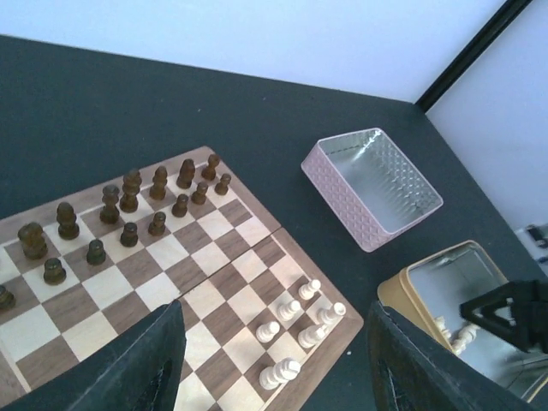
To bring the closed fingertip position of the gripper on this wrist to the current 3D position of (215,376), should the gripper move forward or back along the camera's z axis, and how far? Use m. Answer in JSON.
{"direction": "forward", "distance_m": 0.184}

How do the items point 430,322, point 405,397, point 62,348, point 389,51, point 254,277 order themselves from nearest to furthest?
point 405,397, point 62,348, point 254,277, point 430,322, point 389,51

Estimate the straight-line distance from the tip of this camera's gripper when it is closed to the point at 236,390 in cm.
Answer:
22.3

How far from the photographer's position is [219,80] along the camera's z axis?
566mm

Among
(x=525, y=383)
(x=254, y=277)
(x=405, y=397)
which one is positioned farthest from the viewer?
(x=525, y=383)

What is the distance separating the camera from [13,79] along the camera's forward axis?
0.398 metres

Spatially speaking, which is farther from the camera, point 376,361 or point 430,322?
point 430,322

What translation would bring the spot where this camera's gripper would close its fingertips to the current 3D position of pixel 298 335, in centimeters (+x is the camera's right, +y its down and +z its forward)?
(2.2, 9.3, 23.5)

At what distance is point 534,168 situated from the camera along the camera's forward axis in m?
0.680

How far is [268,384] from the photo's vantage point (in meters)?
0.283

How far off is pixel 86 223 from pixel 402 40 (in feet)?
2.236

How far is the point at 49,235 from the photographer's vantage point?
29.0 cm

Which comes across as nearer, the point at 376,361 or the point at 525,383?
the point at 376,361

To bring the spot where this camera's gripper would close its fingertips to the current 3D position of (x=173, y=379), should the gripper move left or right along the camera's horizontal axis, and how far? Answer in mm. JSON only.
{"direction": "left", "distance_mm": 27}

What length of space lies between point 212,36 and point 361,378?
54.1cm

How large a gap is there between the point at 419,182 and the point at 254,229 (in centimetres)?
32.0

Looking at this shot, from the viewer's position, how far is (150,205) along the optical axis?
347 millimetres

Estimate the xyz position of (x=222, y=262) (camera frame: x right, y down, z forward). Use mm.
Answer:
(-54, 56, 342)

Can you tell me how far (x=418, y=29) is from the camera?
0.677m

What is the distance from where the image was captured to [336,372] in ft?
1.150

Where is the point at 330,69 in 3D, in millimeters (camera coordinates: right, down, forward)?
(113, -285, 692)

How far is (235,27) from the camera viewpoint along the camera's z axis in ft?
1.805

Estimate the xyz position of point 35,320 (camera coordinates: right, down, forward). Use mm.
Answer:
(-181, 85, 251)

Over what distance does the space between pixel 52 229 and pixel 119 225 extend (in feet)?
0.179

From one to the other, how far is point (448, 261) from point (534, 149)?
36.5 centimetres
